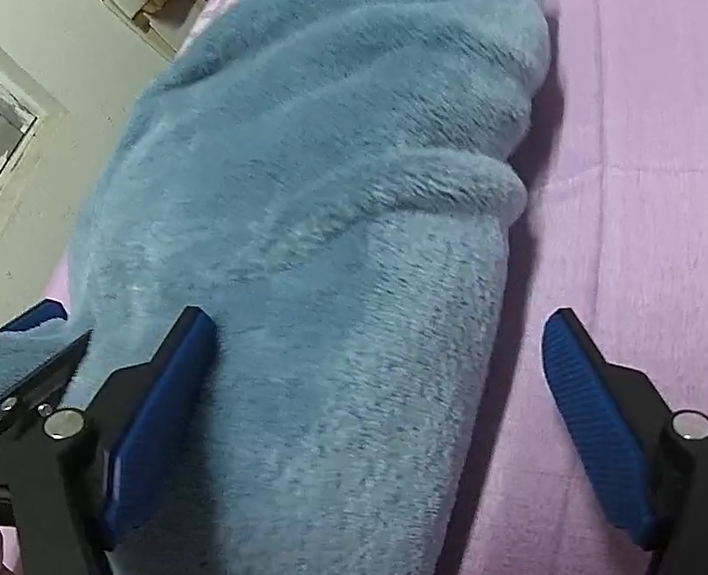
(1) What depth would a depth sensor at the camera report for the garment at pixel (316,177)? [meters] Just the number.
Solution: 0.127
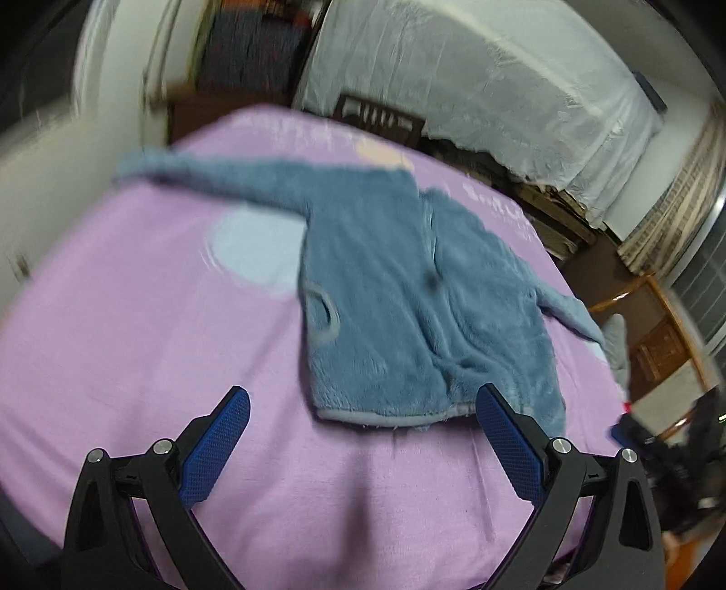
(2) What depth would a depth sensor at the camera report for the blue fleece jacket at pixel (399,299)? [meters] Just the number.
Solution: 0.253
